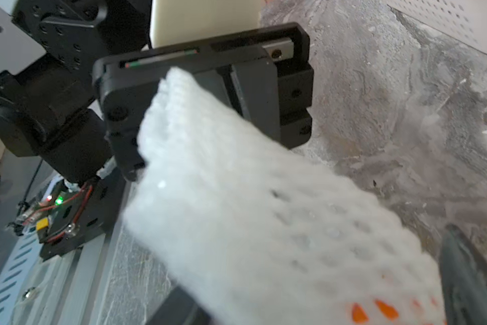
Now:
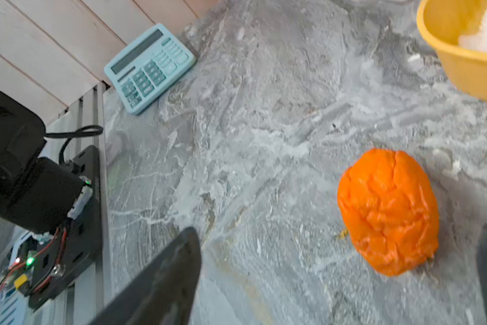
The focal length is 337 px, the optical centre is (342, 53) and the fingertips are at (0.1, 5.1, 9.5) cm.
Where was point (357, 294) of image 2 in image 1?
out of view
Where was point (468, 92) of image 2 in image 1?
out of view
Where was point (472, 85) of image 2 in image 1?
out of view
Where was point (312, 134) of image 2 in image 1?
[348, 183]
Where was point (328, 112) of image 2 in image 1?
[371, 163]
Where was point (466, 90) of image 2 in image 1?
out of view
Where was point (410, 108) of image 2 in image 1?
[474, 199]
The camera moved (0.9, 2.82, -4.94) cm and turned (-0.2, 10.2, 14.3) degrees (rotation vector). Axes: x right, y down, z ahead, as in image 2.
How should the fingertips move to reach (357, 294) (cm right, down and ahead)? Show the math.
In image 1: out of view, so can't triangulate
Depth ≈ 21.6 cm
Right of the camera ≈ 1.0 cm
Down from the camera ≈ 14.4 cm
From the fingertips = (right, down, depth) - fingertips = (1.0, 14.4, 21.6) - (0.1, 5.1, 9.5) = (0.9, 9.3, 12.1) cm
Would closing now pinch that exact spot? no
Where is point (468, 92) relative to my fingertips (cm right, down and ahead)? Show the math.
In image 1: out of view, so can't triangulate
Depth ≈ 26.1 cm
Right of the camera = (x - centre x) · depth / focal length = (468 - 342) · 26.1 / 337 = 9.8 cm
Down from the camera = (y - centre y) · depth / focal length = (92 - 53) · 26.1 / 337 = 3.0 cm
From the fingertips = (right, down, depth) - fingertips = (9.8, 3.0, 26.1) - (0.1, 5.1, 9.5) = (9.7, -2.1, 16.6) cm
Would closing now pinch that exact spot? no
